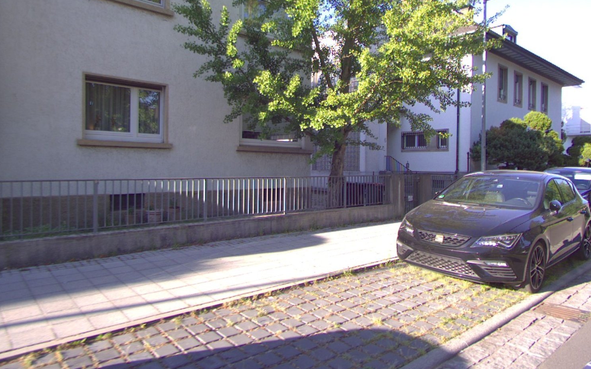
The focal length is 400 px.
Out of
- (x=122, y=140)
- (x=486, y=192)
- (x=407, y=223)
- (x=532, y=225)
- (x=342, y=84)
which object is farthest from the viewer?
(x=342, y=84)

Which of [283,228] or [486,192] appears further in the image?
[283,228]

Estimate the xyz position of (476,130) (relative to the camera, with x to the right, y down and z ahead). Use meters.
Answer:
(9.22, -2.67, 20.50)

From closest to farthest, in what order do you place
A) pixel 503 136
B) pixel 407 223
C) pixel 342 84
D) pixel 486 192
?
pixel 407 223, pixel 486 192, pixel 342 84, pixel 503 136

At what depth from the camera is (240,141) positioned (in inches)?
433

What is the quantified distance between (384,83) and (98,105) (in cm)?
713

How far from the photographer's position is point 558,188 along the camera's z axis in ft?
19.5

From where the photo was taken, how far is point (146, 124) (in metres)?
9.66

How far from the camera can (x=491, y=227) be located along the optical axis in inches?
194

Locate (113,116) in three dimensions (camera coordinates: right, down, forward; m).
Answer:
(-4.15, -1.49, 8.82)

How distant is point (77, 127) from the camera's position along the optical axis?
8083 millimetres

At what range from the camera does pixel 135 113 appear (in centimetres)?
907

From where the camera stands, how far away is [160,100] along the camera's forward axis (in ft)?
31.0

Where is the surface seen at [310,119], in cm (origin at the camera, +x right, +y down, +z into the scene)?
(31, -135, 852)

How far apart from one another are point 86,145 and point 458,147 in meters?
18.1

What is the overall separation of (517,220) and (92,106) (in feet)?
27.9

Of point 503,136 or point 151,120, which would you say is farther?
point 503,136

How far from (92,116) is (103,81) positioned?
0.83m

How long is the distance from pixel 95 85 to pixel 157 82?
1.34m

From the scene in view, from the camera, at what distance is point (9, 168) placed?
731 cm

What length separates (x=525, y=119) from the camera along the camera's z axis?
20085mm

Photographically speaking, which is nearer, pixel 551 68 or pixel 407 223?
pixel 407 223

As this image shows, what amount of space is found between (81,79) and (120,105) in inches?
46.6
